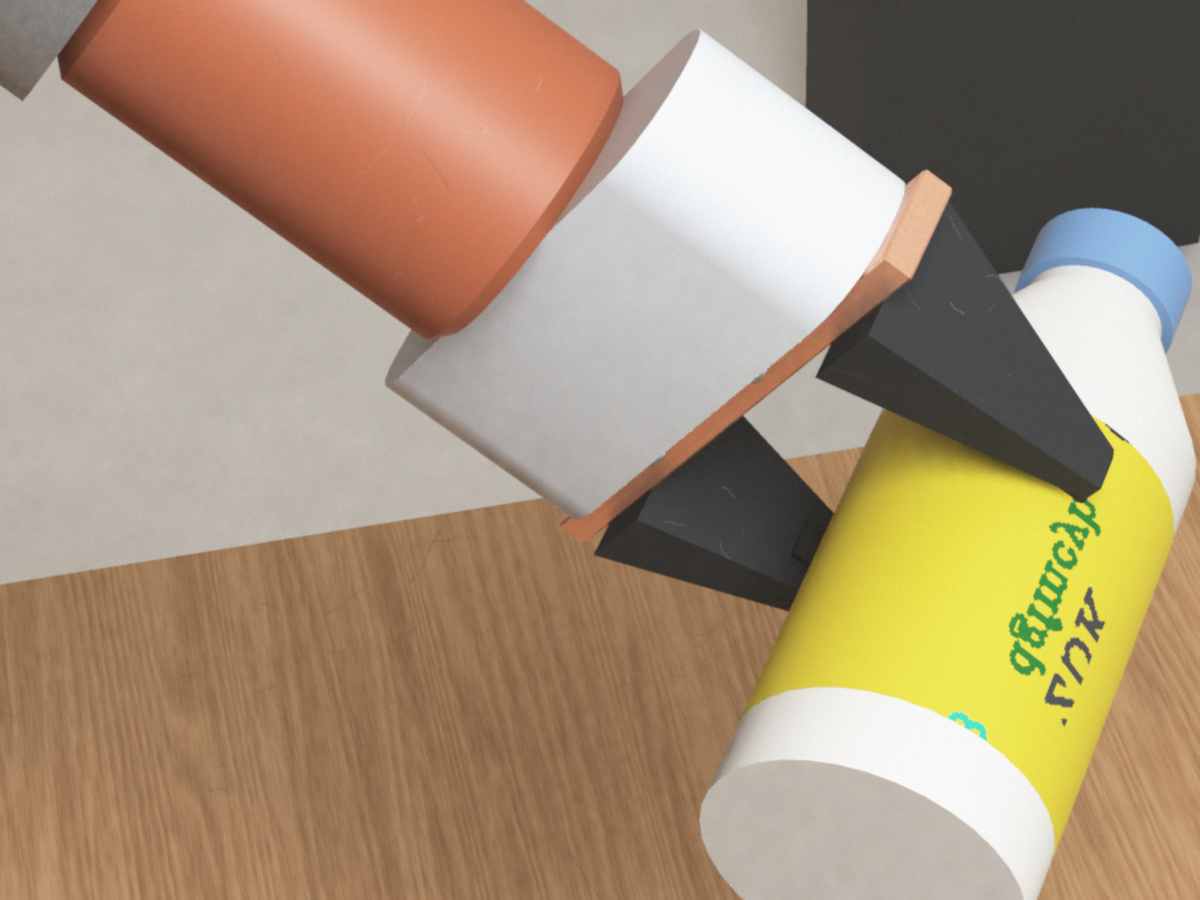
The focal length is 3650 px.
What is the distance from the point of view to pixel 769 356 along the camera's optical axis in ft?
1.927

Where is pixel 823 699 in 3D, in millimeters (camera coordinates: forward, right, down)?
(578, 35, 40)

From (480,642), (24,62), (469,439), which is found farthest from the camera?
(480,642)

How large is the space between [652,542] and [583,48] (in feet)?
0.299

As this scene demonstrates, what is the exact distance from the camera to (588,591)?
35.05 inches

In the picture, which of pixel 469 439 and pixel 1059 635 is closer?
pixel 1059 635

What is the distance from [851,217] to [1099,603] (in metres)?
0.080

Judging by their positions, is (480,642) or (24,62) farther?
(480,642)

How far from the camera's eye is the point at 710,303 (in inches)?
22.97

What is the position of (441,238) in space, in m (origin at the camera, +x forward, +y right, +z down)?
(0.584, -0.025, -0.034)

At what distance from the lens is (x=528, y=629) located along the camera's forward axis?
0.881 meters

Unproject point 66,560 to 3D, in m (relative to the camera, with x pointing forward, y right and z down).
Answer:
(1.925, -0.282, 0.058)

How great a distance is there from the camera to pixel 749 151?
22.45 inches

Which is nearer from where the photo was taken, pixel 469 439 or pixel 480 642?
pixel 469 439

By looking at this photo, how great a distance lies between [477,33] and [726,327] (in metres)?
0.062

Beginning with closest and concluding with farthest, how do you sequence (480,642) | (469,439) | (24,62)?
(24,62), (469,439), (480,642)

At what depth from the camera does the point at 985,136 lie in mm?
2001

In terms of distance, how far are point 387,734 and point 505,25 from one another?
30.3cm

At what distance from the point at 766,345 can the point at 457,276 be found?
51 millimetres

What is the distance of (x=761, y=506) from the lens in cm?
64.7

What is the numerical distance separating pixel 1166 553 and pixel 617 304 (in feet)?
0.357

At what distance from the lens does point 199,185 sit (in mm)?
2156

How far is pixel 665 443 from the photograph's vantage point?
61.5 centimetres
